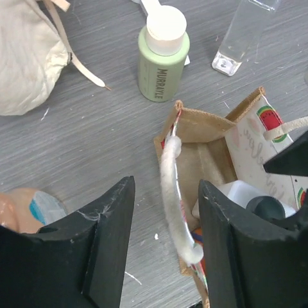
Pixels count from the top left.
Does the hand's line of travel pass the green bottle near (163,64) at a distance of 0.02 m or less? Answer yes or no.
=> no
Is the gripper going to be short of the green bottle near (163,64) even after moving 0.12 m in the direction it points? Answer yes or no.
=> yes
